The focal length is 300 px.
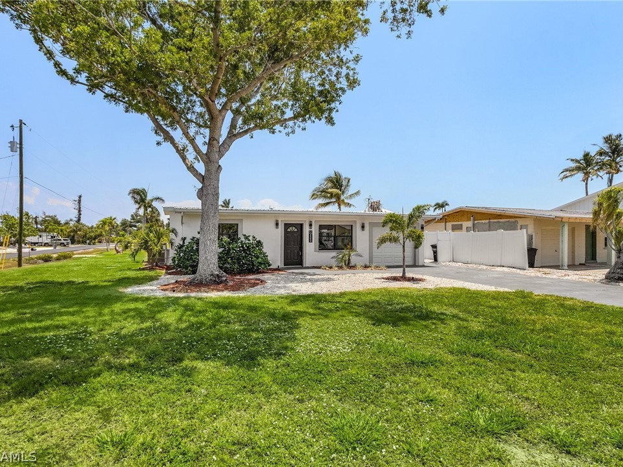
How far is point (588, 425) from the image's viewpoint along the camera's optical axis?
2.34 m

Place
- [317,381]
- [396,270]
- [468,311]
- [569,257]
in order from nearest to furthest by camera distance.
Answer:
1. [317,381]
2. [468,311]
3. [396,270]
4. [569,257]

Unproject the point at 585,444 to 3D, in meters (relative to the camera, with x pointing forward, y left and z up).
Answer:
(2.14, -1.96, -1.51)

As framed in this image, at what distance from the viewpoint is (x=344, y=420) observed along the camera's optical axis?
235cm

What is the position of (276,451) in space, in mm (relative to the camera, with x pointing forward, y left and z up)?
(2024, 234, -1486)

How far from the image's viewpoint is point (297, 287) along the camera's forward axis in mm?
8959

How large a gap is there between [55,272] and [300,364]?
13294 millimetres

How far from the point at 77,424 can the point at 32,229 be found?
1782 inches

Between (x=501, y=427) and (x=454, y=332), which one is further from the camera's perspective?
(x=454, y=332)

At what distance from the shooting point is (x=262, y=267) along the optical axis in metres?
12.4

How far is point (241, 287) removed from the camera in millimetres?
8788

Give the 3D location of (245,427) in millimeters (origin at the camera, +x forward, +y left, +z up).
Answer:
(2265, 499, -1481)

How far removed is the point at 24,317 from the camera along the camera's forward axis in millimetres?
5252

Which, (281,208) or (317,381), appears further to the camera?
(281,208)

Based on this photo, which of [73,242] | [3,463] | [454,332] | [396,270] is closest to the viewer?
[3,463]

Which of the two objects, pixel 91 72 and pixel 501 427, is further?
pixel 91 72

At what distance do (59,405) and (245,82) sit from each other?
418 inches

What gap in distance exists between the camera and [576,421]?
7.88 ft

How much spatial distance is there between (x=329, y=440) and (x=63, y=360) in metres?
3.27

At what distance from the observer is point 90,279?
10047 mm

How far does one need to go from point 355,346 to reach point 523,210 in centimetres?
1657

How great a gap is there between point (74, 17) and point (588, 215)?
22098 millimetres

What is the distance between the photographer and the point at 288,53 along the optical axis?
30.8ft
